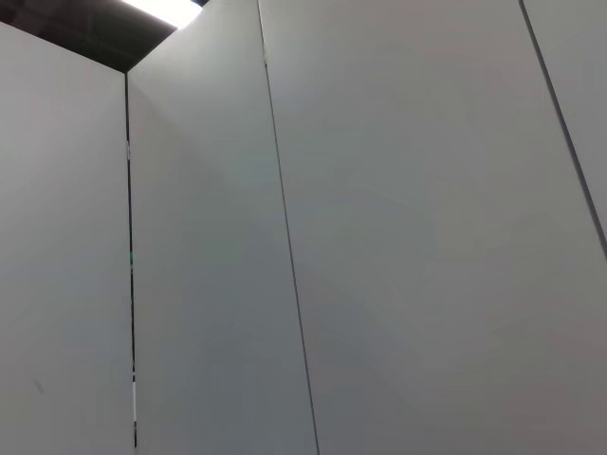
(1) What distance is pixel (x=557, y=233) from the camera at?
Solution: Somewhere near 0.565 m.
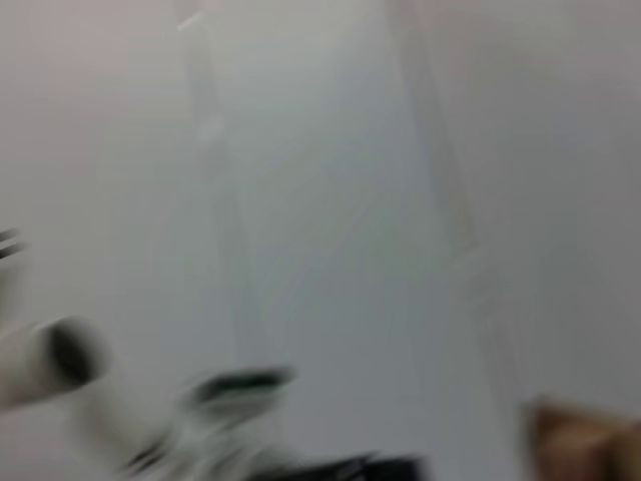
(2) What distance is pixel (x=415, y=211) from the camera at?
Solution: Somewhere near 0.767 m.
